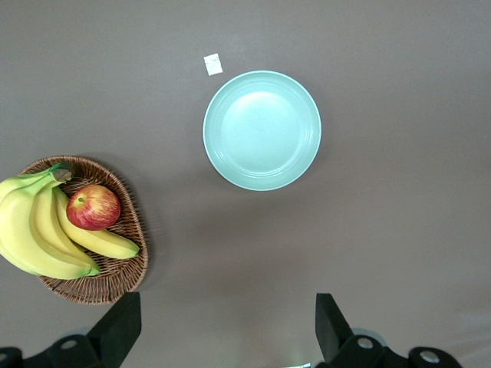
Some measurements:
1. how far forward along the gripper's pointing direction is the red-yellow apple relative to the finger tips
Report lengths in mm. Digits only.
299
2. Could you tell me how far to the left or right the mint-green plate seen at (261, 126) is from the fingers? Report lengths in mm. Digits only. Positive means right.
34
3. How much up or down, in tool terms, separates the jaws' aim from the mint-green plate? Report lengths in mm. Digits only. Count down as positive.
-135
